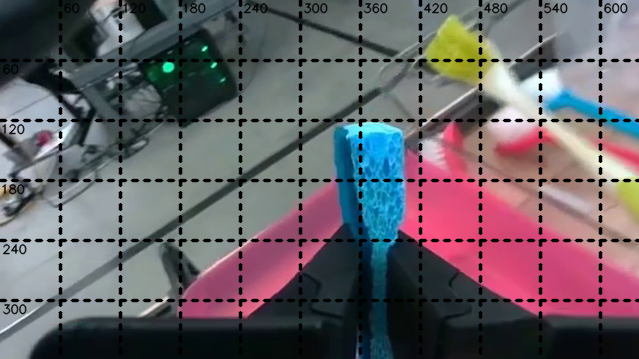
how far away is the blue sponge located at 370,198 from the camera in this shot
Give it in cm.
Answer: 9 centimetres.
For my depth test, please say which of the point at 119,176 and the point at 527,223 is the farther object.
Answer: The more distant is the point at 119,176.
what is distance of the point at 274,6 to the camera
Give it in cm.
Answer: Maybe 411 centimetres.
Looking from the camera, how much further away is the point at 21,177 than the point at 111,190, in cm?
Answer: Around 52 centimetres, I think.
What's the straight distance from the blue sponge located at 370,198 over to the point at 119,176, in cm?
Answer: I get 291 centimetres.
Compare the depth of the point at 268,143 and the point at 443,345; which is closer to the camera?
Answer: I'd say the point at 443,345.
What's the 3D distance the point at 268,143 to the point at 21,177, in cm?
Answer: ~220 centimetres
